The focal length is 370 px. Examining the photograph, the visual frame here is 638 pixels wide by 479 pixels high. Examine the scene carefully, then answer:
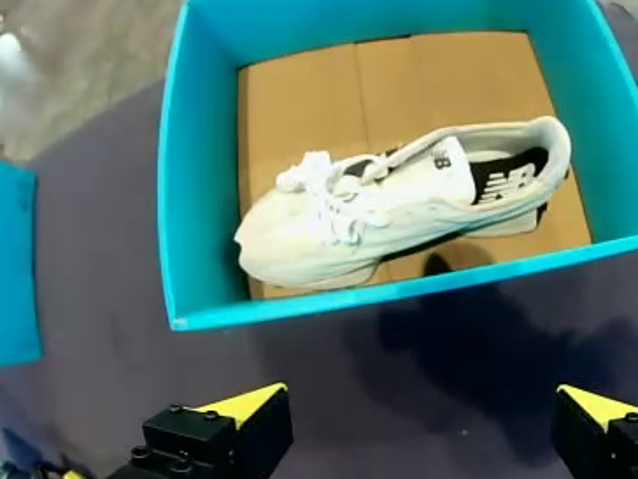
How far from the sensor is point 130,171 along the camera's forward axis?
44.1 centimetres

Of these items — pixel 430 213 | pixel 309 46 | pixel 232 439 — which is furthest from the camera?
pixel 309 46

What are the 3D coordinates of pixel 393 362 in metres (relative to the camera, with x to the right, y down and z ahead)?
(0.067, 0.117, 0.333)

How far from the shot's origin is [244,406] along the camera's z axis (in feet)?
0.314

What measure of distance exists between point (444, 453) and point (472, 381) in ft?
0.268

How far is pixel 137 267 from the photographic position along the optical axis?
0.415m

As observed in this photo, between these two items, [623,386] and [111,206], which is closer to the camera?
[623,386]

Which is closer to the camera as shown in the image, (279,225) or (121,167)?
(279,225)

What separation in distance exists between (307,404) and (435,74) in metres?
0.372

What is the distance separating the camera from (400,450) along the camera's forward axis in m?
0.318

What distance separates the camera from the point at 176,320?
0.777 ft

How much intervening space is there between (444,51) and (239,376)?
41.7 cm

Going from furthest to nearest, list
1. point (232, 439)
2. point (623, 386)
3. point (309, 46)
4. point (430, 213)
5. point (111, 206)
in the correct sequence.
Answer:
point (111, 206)
point (309, 46)
point (623, 386)
point (430, 213)
point (232, 439)

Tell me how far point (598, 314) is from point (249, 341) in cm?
36.2

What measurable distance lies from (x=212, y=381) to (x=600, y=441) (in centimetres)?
37.7

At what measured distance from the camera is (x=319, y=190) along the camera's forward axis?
26.8 cm

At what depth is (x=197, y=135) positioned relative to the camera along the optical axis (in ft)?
1.026

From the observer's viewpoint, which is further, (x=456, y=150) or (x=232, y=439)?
(x=456, y=150)

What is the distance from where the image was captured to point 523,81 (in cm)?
34.0

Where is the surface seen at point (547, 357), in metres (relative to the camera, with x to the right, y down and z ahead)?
(0.218, 0.117, 0.297)

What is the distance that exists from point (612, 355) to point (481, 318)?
0.157m

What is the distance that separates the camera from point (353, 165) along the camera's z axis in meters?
0.272

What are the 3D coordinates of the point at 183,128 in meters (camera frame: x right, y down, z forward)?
(-0.119, -0.091, 0.289)
